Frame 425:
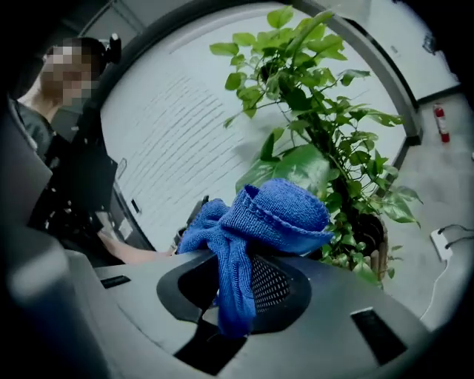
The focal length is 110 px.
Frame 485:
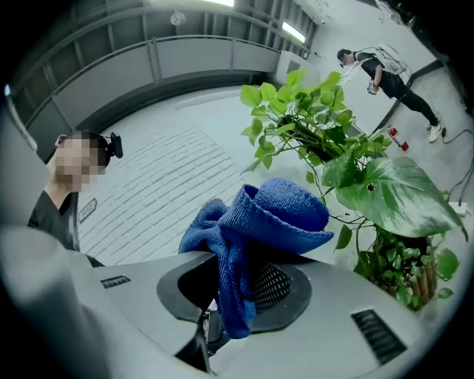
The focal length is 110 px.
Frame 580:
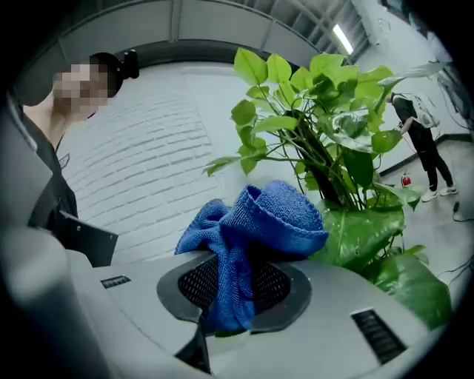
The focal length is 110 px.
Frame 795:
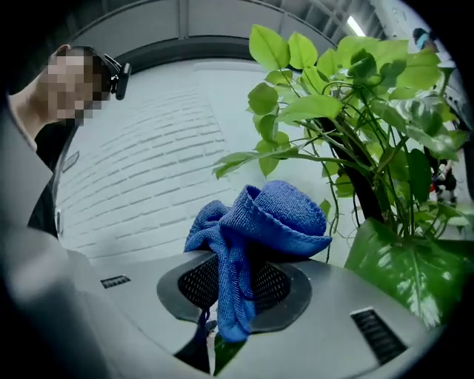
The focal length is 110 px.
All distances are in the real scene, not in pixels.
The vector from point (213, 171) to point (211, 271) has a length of 459 millimeters.
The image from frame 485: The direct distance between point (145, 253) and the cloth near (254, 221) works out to 728 millimeters.
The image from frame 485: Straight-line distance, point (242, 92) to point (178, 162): 632 millimeters.
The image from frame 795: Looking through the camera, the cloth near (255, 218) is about 77 millimeters away.
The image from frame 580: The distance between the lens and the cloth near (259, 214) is 75 millimeters.
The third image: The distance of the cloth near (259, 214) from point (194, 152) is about 622 millimeters.
